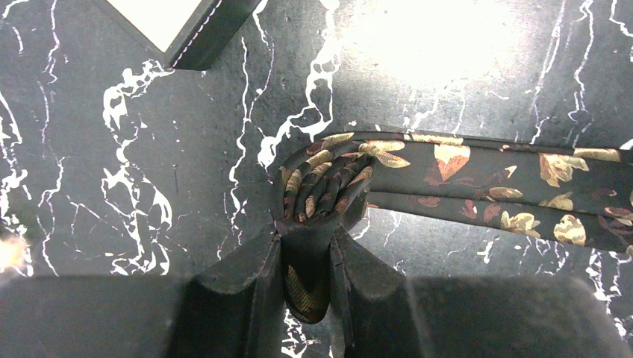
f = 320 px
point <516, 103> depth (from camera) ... 19 cm
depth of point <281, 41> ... 19 cm
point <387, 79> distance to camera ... 19 cm
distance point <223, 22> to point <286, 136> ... 7 cm
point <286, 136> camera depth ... 21 cm
